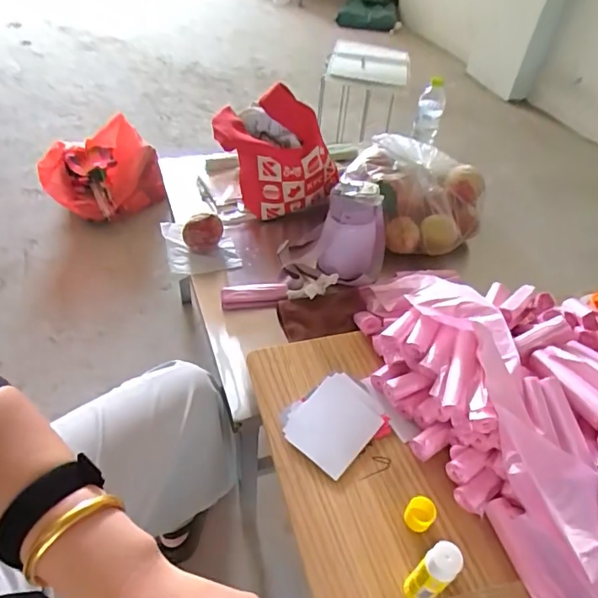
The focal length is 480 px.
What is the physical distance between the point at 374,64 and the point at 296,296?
5.669ft

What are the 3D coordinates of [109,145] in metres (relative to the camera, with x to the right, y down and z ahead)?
(-0.843, -0.686, 2.132)

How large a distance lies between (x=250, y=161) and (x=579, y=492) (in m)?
0.845

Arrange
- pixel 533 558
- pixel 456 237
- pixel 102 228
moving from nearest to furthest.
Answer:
pixel 533 558
pixel 456 237
pixel 102 228

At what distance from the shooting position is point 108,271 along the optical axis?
171.8 centimetres

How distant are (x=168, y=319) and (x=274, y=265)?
2.035 ft

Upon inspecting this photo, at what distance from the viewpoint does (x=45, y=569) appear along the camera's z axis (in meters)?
0.289

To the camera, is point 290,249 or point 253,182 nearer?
point 290,249

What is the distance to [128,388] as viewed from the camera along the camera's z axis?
620 mm

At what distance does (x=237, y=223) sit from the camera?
1083 millimetres

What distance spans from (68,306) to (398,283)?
120.1 centimetres

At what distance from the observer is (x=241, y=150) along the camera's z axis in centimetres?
104.3

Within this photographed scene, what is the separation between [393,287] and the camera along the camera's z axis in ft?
2.779

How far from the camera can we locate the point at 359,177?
39.82 inches

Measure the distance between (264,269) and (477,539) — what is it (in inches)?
23.90

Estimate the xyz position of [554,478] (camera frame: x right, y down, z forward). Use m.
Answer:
(0.272, 0.191, 0.510)

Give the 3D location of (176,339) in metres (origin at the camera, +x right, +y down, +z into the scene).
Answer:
(-0.360, 0.120, 1.408)

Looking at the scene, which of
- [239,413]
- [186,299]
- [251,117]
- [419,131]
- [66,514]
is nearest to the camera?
[66,514]

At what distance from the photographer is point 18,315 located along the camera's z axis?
1.571 m

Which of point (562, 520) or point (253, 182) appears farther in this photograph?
point (253, 182)

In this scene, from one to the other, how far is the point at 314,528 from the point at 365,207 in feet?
1.733

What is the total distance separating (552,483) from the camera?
1.679ft
